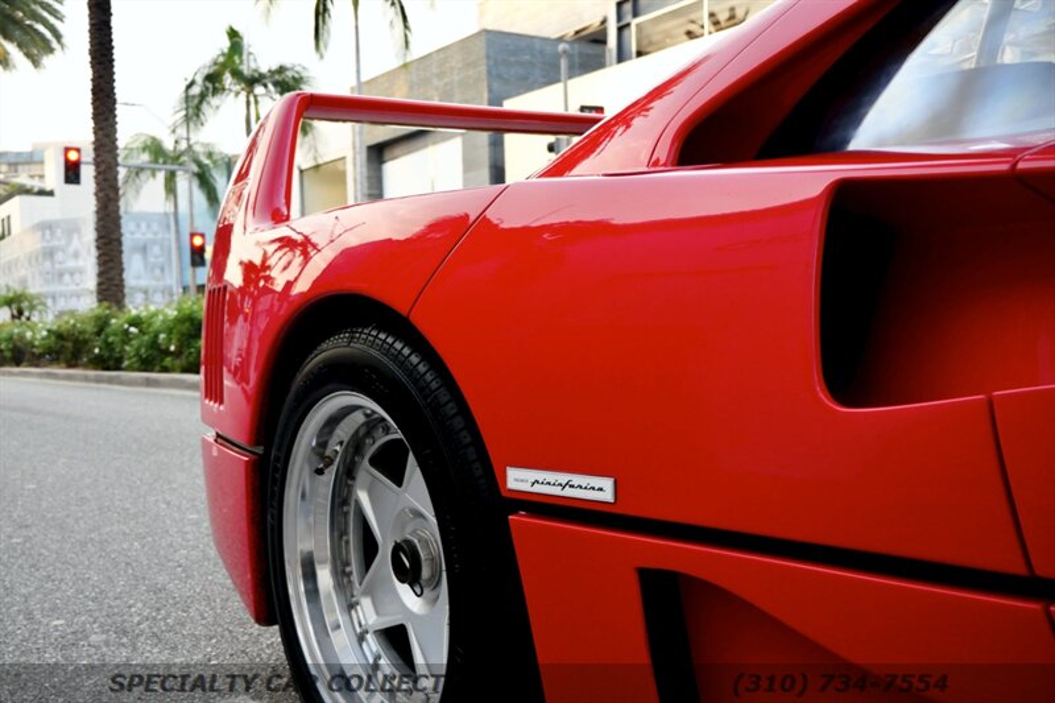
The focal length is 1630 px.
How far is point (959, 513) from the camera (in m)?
1.80
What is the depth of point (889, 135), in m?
2.06
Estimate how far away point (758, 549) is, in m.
1.95
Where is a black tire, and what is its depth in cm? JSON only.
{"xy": [454, 503], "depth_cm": 228.2}
